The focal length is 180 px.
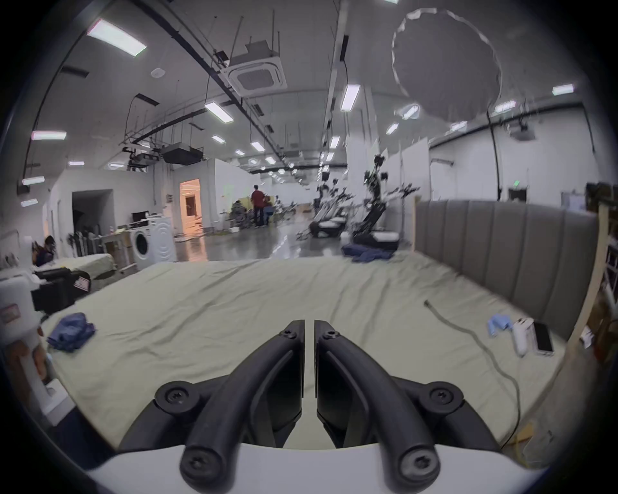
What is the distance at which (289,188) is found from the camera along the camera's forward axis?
7.550m

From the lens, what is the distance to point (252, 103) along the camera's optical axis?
18.016ft

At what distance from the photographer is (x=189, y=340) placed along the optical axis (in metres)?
0.385

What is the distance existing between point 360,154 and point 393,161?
9.233 ft

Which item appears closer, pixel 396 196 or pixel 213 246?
pixel 396 196

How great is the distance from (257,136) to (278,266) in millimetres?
7928

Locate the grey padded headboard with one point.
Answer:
(508, 254)

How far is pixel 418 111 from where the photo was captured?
5.414 m

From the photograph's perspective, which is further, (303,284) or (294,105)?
(294,105)

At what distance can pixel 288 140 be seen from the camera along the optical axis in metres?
7.570

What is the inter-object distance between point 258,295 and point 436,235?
38.39 inches

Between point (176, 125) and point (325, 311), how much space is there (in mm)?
8749

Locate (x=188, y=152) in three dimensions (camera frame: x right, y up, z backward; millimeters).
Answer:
(-4667, 3652, -5474)

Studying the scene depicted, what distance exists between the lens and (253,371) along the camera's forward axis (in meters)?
0.060

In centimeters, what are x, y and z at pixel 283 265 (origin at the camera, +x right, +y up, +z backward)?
(-14.4, -10.5, -104.1)

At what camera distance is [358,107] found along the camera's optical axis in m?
5.345

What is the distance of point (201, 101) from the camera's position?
3955 millimetres

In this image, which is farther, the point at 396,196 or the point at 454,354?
the point at 396,196
